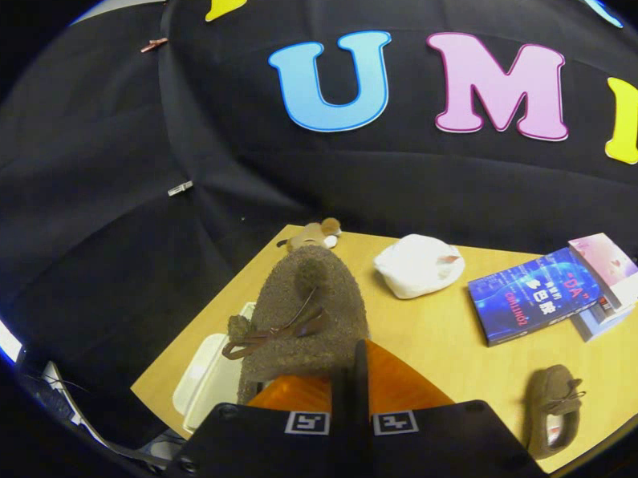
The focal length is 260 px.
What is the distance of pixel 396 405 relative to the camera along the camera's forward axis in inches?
2.91

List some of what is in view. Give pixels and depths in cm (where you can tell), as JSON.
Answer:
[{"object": "crumpled white bag", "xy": [418, 265], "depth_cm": 48.9}, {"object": "wooden table", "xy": [443, 345], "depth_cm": 42.1}, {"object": "pink-white box", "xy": [611, 264]}, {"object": "small plush toy", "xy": [314, 234], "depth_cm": 74.2}, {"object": "white storage box", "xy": [207, 378], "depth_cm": 28.6}, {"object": "fuzzy brown shoe", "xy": [307, 313]}]

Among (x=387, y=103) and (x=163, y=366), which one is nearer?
(x=163, y=366)

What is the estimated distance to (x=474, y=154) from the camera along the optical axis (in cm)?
55.1

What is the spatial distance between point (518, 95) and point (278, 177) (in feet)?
2.55

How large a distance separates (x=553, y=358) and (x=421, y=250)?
38.9 centimetres

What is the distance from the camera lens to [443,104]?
0.50 meters

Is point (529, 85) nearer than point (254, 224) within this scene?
Yes

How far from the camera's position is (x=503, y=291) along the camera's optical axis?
0.43 meters

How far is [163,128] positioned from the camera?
2.627ft

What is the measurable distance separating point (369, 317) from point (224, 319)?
34.5 centimetres

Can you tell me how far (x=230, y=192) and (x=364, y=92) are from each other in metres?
0.64

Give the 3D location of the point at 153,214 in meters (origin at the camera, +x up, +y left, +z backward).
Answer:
(0.098, 0.616, -0.833)

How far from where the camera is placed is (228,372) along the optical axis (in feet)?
1.07

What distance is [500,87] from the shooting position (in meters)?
0.41

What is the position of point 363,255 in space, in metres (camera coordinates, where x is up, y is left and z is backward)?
(-0.052, -0.121, -0.709)

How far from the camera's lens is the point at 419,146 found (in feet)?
1.98

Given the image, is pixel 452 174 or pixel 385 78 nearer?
pixel 385 78
